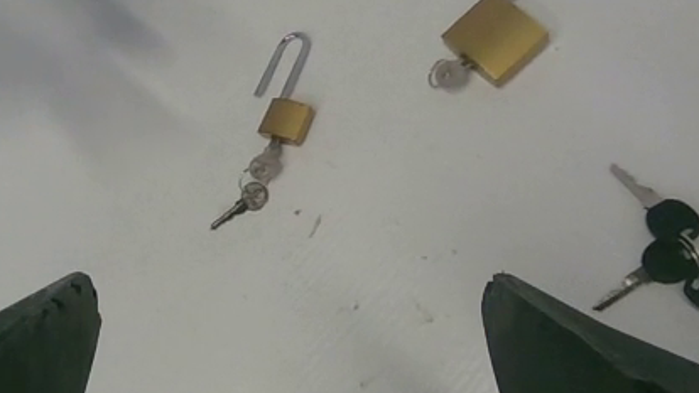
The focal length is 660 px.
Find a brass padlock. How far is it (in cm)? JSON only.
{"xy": [495, 37], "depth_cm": 37.4}
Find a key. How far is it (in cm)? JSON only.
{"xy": [669, 218], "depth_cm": 31.5}
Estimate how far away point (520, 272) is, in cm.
34.4
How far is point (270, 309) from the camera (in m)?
0.395
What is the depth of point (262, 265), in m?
0.408
